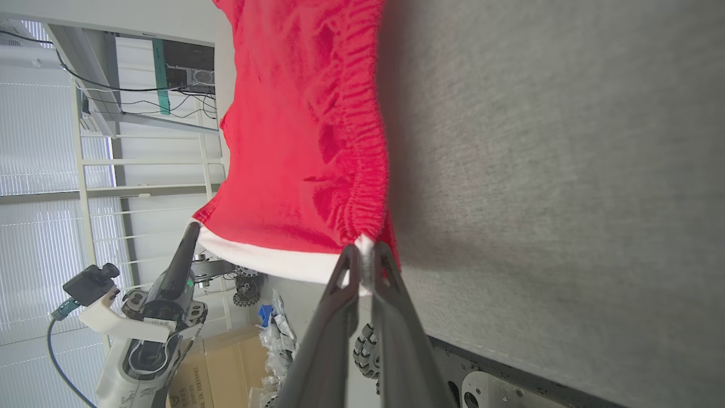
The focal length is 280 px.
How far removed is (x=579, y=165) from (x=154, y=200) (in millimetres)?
2691

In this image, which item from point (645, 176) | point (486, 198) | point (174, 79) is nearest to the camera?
point (645, 176)

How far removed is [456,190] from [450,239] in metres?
0.019

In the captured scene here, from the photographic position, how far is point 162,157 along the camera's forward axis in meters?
2.130

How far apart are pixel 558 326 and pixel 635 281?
0.024 m

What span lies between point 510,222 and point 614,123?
1.42 inches

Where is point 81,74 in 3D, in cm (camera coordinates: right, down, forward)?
(-96.4, -52.1, 90.2)

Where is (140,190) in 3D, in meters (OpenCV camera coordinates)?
(-1.696, -0.278, 2.091)

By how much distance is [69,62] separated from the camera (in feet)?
2.690

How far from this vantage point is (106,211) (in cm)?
199.6

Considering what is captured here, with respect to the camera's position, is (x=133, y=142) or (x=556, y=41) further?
(x=133, y=142)

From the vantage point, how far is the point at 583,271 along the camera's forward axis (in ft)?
0.242

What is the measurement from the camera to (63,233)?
5.878 feet

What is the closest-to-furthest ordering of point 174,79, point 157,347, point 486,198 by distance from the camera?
point 486,198 < point 157,347 < point 174,79

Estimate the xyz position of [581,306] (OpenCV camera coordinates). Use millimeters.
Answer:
(60, 22, 75)

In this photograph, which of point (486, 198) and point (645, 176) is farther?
point (486, 198)

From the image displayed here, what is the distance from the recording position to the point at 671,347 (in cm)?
6.0

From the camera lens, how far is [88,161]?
1.899 meters

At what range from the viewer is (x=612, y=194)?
66mm

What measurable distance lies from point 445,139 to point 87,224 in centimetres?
267.9

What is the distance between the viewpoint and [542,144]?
0.078 m

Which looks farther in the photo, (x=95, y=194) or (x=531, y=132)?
(x=95, y=194)

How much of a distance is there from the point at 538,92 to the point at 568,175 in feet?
0.081
